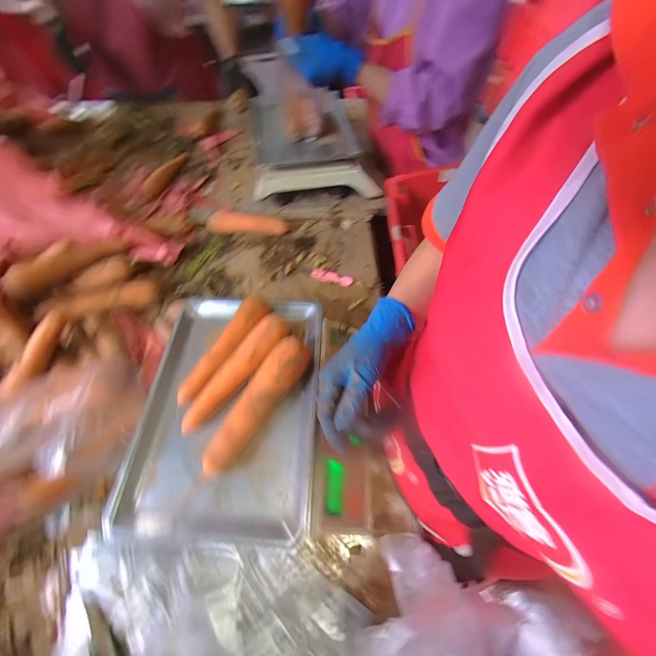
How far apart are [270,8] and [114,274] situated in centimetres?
242.3

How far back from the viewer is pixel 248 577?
15.62 inches

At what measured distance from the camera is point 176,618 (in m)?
0.378

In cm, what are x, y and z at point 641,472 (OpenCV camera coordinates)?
(15.2, 7.0, 14.0)

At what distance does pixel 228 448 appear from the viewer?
1.201 feet

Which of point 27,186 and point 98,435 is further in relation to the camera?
point 27,186

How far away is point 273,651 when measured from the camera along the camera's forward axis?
354mm

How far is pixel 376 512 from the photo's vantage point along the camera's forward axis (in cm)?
42.8

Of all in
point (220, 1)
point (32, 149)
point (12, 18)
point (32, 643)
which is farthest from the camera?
point (220, 1)

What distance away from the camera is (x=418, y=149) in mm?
738

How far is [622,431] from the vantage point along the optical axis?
0.474ft

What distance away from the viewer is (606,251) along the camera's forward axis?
0.488 feet

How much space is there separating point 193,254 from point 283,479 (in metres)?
0.538

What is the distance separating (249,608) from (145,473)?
22.2 centimetres

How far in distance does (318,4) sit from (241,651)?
119.3cm

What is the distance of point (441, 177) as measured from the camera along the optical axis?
0.737 metres

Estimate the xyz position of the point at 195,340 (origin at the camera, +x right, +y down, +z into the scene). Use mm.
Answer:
(-218, 20, 478)

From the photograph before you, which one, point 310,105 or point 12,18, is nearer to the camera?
point 310,105

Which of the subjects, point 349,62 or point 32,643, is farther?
point 349,62

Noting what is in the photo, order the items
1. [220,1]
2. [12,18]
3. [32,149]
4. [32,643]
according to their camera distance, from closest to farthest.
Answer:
[32,643] < [32,149] < [12,18] < [220,1]

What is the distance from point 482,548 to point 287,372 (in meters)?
0.296

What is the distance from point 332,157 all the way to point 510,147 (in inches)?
23.00

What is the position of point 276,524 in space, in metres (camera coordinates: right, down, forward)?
(-0.063, 0.237, 0.351)
